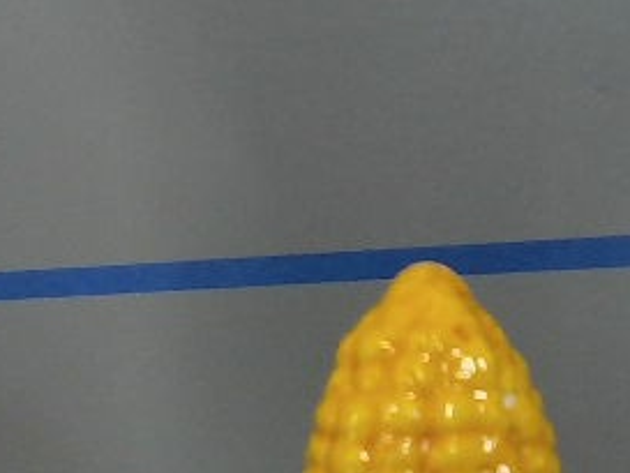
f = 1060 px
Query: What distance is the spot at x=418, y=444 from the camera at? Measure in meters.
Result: 0.149 meters.
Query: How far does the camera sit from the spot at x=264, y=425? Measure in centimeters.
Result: 36.5 centimeters.
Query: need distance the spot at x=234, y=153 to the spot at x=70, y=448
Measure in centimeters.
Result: 11.9 centimeters.
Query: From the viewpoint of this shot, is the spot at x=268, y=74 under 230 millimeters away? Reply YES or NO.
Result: NO.
